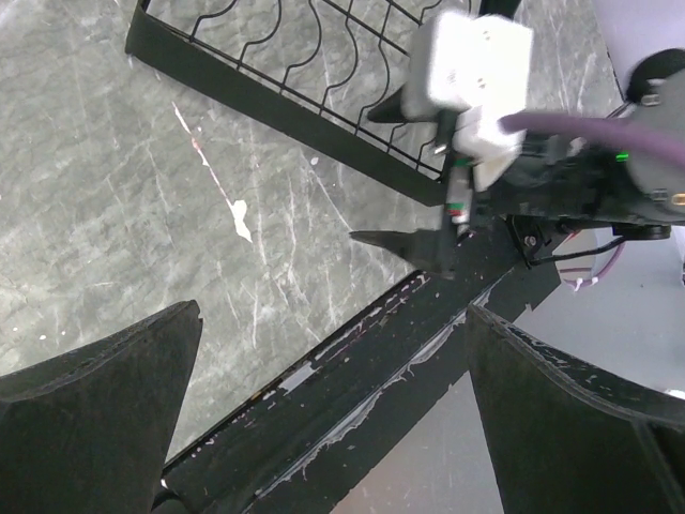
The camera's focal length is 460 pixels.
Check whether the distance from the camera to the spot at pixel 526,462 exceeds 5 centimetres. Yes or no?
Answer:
Yes.
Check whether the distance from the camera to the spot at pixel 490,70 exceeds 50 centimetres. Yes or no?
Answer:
No.
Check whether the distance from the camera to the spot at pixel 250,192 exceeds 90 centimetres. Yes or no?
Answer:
No.
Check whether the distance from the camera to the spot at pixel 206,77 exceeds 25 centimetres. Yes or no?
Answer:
Yes.
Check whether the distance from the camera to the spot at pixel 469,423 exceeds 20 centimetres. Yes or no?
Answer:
Yes.
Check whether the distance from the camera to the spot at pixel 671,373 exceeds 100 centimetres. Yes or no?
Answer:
No.
